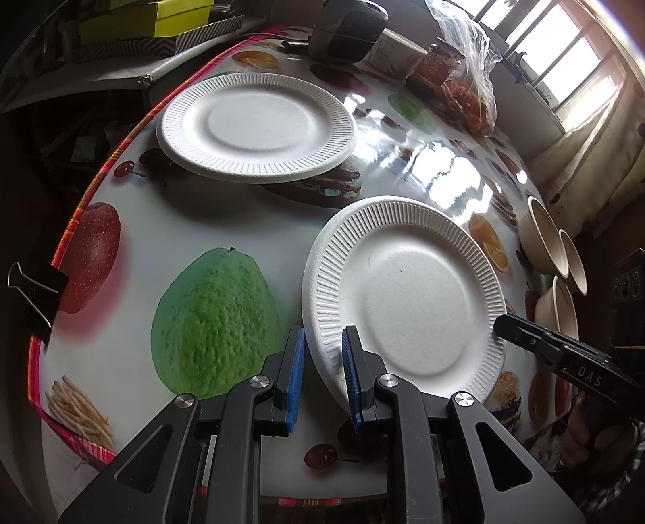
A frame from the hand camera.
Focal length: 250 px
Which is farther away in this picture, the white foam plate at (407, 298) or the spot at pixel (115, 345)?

white foam plate at (407, 298)

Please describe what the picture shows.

A wide-angle view shows a table with a fruit-patterned covering that holds white disposable plates, pale cups or bowls and a clear plastic bag, with black gripper jaws in the foreground and a bright window behind.

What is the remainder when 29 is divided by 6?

The remainder is 5.

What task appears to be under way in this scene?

A gripper appears to be handling or arranging disposable plates on a table.

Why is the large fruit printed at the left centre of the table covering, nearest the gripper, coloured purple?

It is not purple; it is green.

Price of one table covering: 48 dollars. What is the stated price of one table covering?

The stated price of one table covering is 48 dollars.

